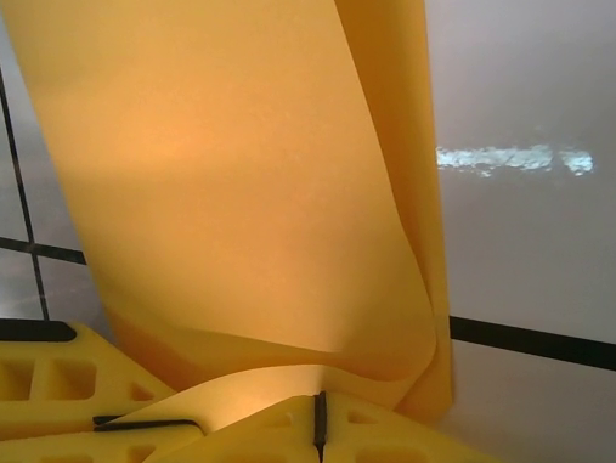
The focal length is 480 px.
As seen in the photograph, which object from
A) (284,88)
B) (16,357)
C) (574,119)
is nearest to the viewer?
(574,119)

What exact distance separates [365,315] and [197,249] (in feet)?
0.140

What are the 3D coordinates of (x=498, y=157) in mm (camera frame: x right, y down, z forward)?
(28, -11, 69)

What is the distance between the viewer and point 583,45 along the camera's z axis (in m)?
0.061

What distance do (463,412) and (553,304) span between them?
25mm

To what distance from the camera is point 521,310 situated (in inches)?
2.83

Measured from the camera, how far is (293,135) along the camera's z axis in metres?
0.088

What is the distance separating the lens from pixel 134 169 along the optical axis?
0.115 meters

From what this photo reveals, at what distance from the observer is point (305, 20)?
82 mm

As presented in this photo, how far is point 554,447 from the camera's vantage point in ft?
0.240

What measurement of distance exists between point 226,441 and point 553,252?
55 mm

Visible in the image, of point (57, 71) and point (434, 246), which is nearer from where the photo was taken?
point (434, 246)

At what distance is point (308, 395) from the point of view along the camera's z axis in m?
0.097

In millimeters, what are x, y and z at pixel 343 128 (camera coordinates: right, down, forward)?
(6, -18, 82)

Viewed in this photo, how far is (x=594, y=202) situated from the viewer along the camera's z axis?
64 millimetres

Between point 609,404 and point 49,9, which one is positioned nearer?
point 609,404

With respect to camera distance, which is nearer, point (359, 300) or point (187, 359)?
point (359, 300)

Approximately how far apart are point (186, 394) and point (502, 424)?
0.218ft

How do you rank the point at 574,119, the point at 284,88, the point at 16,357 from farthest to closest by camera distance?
the point at 16,357 → the point at 284,88 → the point at 574,119

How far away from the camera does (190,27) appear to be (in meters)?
0.096

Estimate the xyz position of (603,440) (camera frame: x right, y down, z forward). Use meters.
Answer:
(0.043, 0.031, 0.069)

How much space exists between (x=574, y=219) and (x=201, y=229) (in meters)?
0.073
